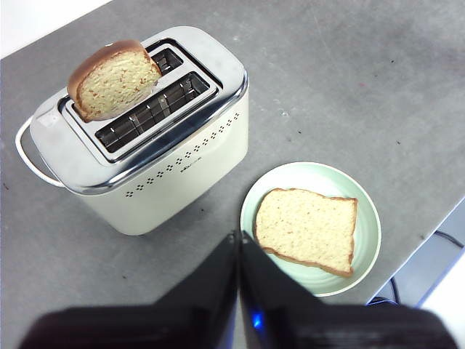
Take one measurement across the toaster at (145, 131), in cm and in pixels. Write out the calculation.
Physical size ≈ 24.8 cm
Edge pixels: (66, 188), (241, 63)
Apparent size = sqrt((241 - 66)^2 + (188 - 63)^2) = 215 px
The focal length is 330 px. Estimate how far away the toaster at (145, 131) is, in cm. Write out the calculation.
Depth = focal length * physical size / apparent size = 330 * 24.8 / 215 = 38.1 cm
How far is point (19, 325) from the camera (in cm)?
45.7
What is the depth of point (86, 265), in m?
0.490
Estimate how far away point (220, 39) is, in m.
0.688
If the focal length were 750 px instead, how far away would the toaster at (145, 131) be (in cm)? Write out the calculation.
Depth = focal length * physical size / apparent size = 750 * 24.8 / 215 = 86.5 cm
